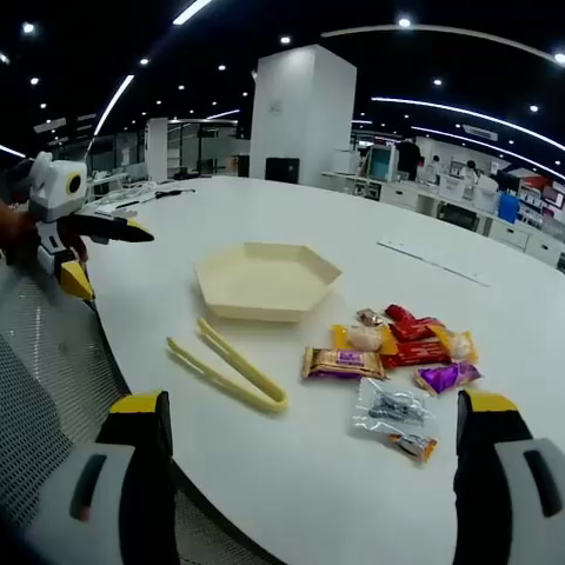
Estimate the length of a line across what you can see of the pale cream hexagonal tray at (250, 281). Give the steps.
Actual size ≈ 19.8 cm
Edges: (198, 278), (329, 285)
Size in pixels = √((329 − 198)² + (285 − 278)²) = 131 px
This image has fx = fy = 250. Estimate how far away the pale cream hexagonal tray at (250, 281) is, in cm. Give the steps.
Depth = focal length × actual size ÷ size in pixels = 250 × 19.8 ÷ 131 = 37.8 cm
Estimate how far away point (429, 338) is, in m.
0.284
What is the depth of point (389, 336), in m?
0.274
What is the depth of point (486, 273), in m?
0.520
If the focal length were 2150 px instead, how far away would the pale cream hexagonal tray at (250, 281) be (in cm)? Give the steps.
Depth = focal length × actual size ÷ size in pixels = 2150 × 19.8 ÷ 131 = 325.0 cm
